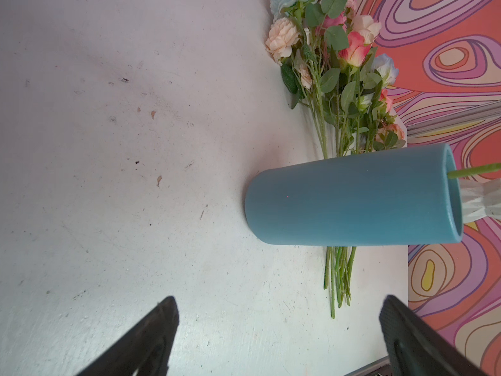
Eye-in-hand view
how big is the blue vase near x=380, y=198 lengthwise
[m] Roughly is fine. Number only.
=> 0.22
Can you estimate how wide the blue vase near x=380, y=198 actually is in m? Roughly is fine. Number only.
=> 0.08
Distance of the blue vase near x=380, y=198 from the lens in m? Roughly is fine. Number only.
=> 0.16
